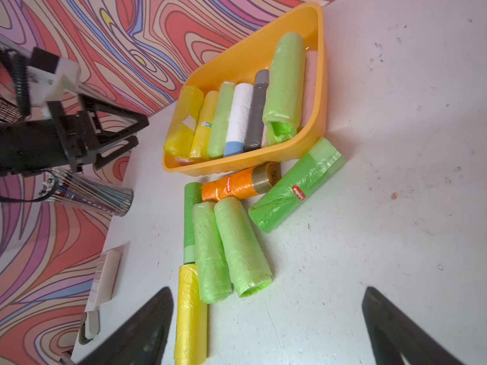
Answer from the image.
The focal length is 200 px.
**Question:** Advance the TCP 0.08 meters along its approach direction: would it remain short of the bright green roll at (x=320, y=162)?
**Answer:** yes

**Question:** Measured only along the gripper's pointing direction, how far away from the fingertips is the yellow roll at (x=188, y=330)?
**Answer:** 0.120 meters from the fingertips.

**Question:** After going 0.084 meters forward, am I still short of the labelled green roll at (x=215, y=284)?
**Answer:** yes

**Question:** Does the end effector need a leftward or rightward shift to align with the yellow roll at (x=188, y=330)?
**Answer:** Left!

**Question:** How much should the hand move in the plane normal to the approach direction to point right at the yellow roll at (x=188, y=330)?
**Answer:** It's 0.119 meters left and 0.237 meters down.

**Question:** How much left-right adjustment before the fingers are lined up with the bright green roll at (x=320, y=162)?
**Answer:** 0.068 meters right, more or less.

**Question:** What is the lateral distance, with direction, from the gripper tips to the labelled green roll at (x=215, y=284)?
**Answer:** Should be 0.078 meters left.

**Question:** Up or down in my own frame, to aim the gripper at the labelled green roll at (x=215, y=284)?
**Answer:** It's down.

